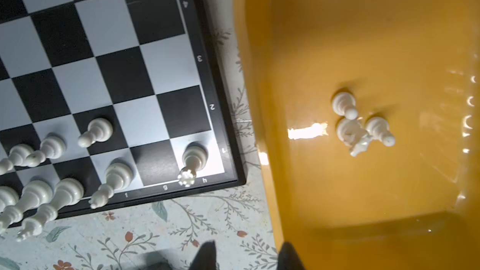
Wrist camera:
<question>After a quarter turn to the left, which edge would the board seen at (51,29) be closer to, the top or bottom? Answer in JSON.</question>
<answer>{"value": "bottom"}</answer>
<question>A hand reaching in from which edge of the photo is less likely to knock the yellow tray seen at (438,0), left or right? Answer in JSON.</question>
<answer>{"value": "left"}</answer>
